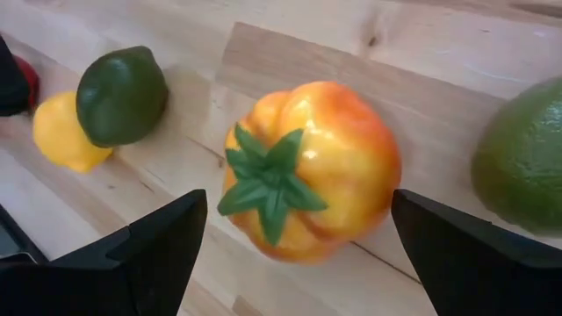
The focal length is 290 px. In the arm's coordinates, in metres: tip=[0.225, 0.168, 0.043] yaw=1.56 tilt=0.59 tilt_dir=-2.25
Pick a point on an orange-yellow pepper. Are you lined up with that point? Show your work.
Orange-yellow pepper: at (306, 167)
Spot straight below the gripper: (307, 204)
Error right in the picture ≈ 0.002 m
Error up in the picture ≈ 0.014 m
Picture right, in the arm's axes = (cos(yaw), sin(yaw)) = (cos(1.56), sin(1.56)) = (0.011, 1.000)
Picture up, in the arm's axes = (-sin(yaw), cos(yaw)) = (-1.000, 0.011)
Move = error right × picture right + error up × picture up = 0.002 × (0.011, 1.000) + 0.014 × (-1.000, 0.011) = (-0.014, 0.002) m
Target = tip + move = (0.225, 0.168) + (-0.014, 0.002) = (0.211, 0.170) m
Distance to move = √((-0.014)² + 0.002²) = 0.014 m
Lined up (within 0.02 m)? 0.014 < 0.02, so yes
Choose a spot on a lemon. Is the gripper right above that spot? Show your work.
Lemon: at (67, 132)
Spot straight below the gripper: (307, 204)
Error right in the picture ≈ -0.208 m
Error up in the picture ≈ 0.036 m
Picture right, in the arm's axes = (cos(yaw), sin(yaw)) = (cos(1.56), sin(1.56)) = (0.011, 1.000)
Picture up, in the arm's axes = (-sin(yaw), cos(yaw)) = (-1.000, 0.011)
Move = error right × picture right + error up × picture up = -0.208 × (0.011, 1.000) + 0.036 × (-1.000, 0.011) = (-0.038, -0.208) m
Target = tip + move = (0.225, 0.168) + (-0.038, -0.208) = (0.187, -0.040) m
Distance to move = √((-0.038)² + (-0.208)²) = 0.211 m
Lined up (within 0.02 m)? 0.211 ≥ 0.02, so no
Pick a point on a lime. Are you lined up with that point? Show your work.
Lime: at (121, 95)
Spot straight below the gripper: (307, 204)
Error right in the picture ≈ -0.134 m
Error up in the picture ≈ 0.057 m
Picture right, in the arm's axes = (cos(yaw), sin(yaw)) = (cos(1.56), sin(1.56)) = (0.011, 1.000)
Picture up, in the arm's axes = (-sin(yaw), cos(yaw)) = (-1.000, 0.011)
Move = error right × picture right + error up × picture up = -0.134 × (0.011, 1.000) + 0.057 × (-1.000, 0.011) = (-0.058, -0.133) m
Target = tip + move = (0.225, 0.168) + (-0.058, -0.133) = (0.167, 0.035) m
Distance to move = √((-0.058)² + (-0.133)²) = 0.145 m
Lined up (within 0.02 m)? 0.145 ≥ 0.02, so no
